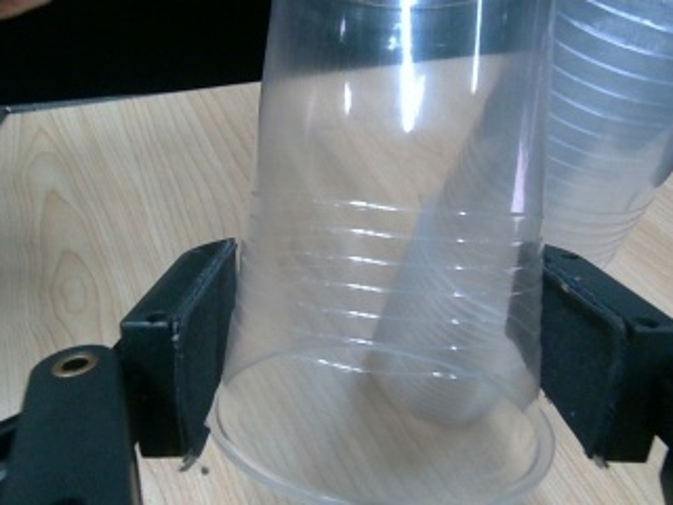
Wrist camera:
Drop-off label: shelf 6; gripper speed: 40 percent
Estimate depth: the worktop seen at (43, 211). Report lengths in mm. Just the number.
273

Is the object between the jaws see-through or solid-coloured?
It is see-through, so the wooden surface shows behind it.

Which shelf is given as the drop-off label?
The drop-off label is shelf 6.

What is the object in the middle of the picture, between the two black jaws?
A clear plastic cup

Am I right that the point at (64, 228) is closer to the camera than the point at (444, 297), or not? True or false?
False

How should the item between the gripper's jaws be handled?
Grip it gently, because the thin plastic could bend or crack if squeezed hard.

